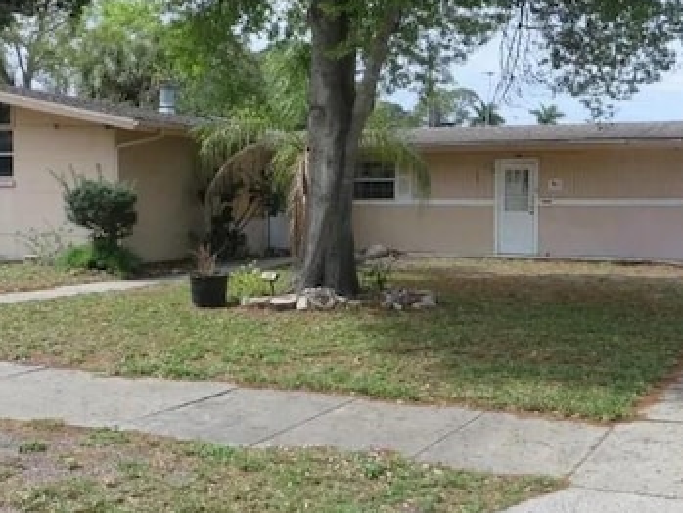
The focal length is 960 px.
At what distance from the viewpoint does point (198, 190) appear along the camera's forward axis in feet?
66.7

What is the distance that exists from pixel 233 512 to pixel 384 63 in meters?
9.75

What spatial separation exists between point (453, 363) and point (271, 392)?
1789mm

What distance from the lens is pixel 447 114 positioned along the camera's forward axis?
35.5m

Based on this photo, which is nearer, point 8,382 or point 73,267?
point 8,382

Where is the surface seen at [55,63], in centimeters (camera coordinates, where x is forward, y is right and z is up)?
(4077, -1171, 795)

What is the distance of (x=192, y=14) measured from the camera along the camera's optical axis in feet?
42.0

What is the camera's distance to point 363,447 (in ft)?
18.8

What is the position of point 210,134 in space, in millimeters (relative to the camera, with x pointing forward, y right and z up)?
(17608, -2349, 2211)

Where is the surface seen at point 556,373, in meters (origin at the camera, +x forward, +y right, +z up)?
(7.81, 1.78, -0.97)

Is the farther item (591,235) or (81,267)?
(591,235)

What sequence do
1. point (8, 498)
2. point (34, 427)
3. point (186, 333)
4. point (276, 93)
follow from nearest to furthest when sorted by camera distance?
1. point (8, 498)
2. point (34, 427)
3. point (186, 333)
4. point (276, 93)

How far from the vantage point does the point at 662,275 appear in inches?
672

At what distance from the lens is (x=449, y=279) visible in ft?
52.5

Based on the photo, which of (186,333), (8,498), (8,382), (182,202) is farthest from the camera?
(182,202)

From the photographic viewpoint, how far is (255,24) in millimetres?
13490

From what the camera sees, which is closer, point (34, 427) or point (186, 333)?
point (34, 427)

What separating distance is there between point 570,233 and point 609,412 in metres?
14.7

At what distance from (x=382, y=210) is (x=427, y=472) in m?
17.7

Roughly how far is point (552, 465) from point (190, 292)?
27.4 feet

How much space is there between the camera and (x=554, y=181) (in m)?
20.8

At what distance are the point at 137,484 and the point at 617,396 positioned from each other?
11.9ft

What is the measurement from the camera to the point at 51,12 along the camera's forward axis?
118 feet
